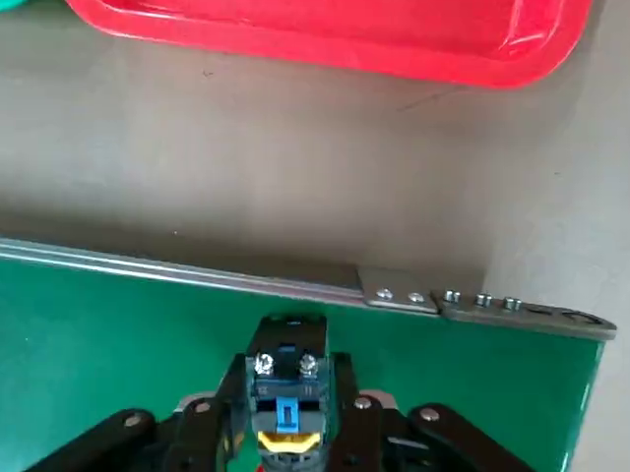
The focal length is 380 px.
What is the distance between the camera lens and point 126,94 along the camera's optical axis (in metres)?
0.23

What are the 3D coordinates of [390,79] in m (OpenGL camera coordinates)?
(0.042, 0.091, -0.217)

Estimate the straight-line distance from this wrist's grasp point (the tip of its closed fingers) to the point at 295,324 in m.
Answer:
0.02

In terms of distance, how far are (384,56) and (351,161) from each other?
0.06 metres

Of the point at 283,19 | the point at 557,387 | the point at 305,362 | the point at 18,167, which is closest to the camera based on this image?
the point at 305,362

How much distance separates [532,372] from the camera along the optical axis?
0.566 feet

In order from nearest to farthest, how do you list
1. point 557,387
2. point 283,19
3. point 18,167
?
point 557,387, point 283,19, point 18,167

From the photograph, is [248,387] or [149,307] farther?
[149,307]

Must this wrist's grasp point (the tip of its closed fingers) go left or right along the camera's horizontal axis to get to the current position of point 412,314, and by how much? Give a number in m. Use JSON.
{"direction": "right", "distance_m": 0.052}

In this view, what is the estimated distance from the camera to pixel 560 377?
0.565ft

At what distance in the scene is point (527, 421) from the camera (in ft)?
0.58

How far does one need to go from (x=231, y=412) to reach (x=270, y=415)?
20 mm

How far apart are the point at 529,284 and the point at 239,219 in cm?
18.4

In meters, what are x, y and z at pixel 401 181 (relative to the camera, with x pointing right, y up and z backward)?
(0.051, 0.034, -0.228)

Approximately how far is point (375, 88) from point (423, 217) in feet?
0.27

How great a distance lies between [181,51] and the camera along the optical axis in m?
0.22

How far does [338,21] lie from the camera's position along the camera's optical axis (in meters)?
0.21

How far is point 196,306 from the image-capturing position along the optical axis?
0.573ft

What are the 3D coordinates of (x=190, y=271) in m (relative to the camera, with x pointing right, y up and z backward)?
(-0.059, -0.016, -0.178)

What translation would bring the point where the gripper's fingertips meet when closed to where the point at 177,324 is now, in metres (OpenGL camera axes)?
(-0.056, 0.014, -0.021)

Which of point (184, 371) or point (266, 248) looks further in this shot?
point (266, 248)

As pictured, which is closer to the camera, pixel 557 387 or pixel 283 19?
pixel 557 387

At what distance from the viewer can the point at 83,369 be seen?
0.18 metres

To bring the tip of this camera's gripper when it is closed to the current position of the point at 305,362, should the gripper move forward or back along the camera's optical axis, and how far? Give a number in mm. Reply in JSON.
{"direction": "back", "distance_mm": 25}

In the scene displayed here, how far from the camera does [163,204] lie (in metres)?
0.24

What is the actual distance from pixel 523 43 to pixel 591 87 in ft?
0.18

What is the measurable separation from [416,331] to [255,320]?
2.89 inches
